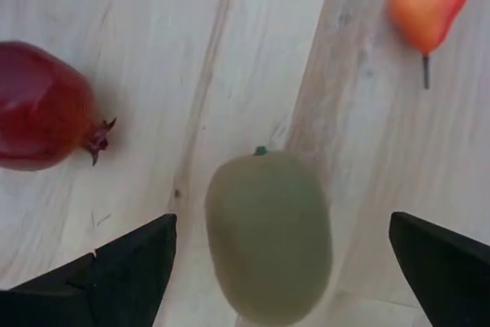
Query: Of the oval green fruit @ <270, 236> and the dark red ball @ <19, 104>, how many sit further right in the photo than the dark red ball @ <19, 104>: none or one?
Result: One
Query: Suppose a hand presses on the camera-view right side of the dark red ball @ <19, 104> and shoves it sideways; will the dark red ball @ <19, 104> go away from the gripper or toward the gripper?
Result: Away from the gripper
